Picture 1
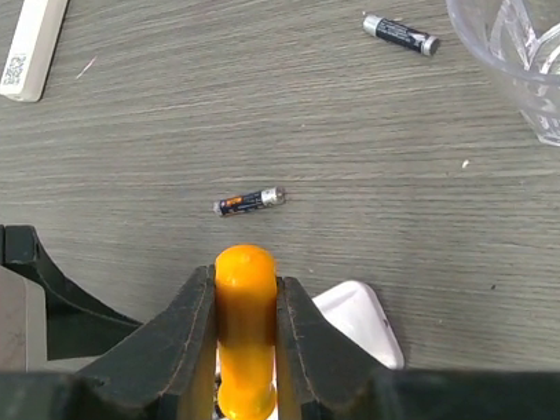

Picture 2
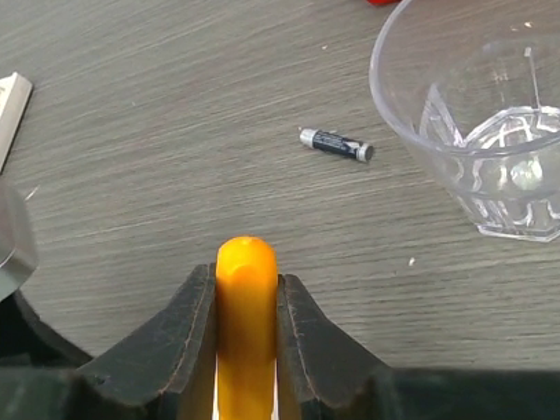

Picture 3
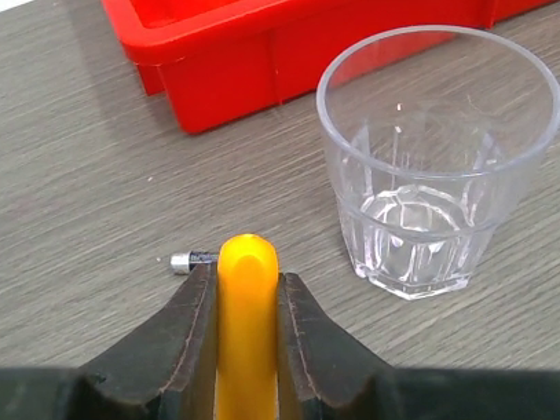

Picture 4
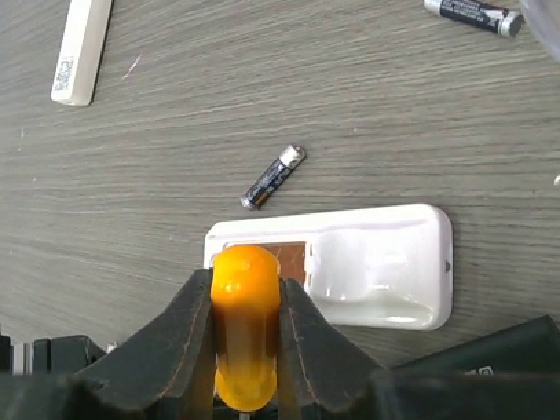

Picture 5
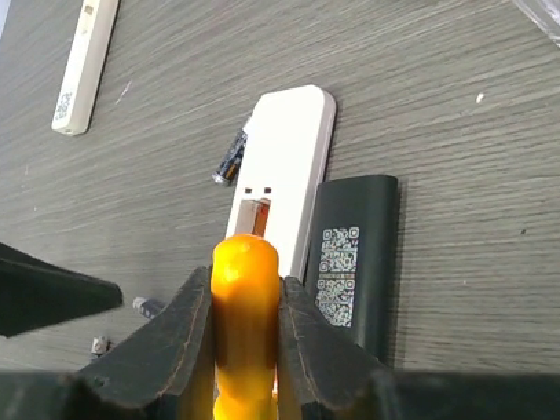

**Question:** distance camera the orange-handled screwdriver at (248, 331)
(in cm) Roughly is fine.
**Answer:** 12 centimetres.

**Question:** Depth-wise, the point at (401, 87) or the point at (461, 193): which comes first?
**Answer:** The point at (461, 193).

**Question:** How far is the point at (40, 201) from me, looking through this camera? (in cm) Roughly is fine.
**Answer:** 50 centimetres.

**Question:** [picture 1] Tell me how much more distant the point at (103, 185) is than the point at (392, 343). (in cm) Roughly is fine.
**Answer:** 14 centimetres.

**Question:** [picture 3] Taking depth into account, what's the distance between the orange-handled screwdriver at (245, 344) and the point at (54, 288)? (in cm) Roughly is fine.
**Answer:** 16 centimetres.

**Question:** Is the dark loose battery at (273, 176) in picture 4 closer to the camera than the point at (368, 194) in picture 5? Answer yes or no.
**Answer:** No.

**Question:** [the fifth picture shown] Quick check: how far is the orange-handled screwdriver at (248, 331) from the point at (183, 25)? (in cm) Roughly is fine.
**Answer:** 33 centimetres.

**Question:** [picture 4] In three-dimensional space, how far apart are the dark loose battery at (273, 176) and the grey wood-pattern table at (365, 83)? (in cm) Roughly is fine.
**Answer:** 6 centimetres.

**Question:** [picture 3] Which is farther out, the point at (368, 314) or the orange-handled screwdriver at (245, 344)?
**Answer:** The point at (368, 314).

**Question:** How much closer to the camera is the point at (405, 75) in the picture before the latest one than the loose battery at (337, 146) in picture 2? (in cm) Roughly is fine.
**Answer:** 4 centimetres.

